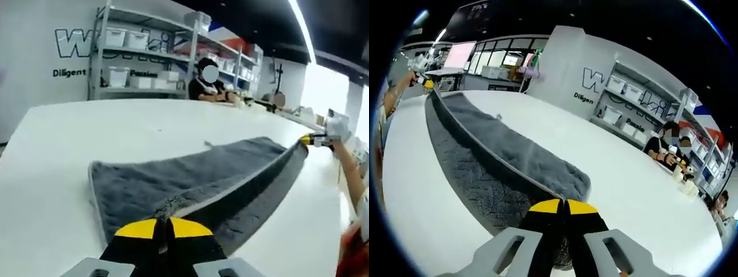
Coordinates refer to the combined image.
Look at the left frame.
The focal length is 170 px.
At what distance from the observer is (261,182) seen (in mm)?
267

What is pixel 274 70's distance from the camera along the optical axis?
6.161ft

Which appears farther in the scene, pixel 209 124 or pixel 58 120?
pixel 209 124

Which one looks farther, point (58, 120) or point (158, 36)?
point (158, 36)

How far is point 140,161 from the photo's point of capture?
0.341 m

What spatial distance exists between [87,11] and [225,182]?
286.9 centimetres

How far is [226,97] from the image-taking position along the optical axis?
1.595 meters

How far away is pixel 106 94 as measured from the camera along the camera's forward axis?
7.813 ft

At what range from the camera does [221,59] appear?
327.0 centimetres

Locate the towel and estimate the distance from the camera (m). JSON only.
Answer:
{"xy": [175, 185], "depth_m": 0.273}

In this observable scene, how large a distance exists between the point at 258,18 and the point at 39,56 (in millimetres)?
4449

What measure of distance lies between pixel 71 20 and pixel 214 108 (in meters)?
2.394

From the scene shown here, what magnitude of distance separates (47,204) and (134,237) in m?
0.191

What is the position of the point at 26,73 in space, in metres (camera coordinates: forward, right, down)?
(1.395, -2.119, -0.958)

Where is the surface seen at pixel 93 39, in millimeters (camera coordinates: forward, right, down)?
(1937, -1306, -1533)

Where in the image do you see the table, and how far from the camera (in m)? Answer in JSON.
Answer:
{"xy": [47, 177], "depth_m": 0.218}

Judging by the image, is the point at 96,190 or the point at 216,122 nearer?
the point at 96,190

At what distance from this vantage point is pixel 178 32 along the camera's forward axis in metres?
2.714

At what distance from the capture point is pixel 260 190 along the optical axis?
0.838 feet
